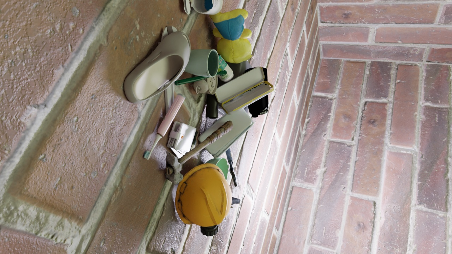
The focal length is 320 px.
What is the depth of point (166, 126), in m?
0.930
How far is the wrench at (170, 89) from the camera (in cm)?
95.7
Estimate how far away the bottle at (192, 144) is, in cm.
112.6
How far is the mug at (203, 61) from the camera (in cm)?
102.2
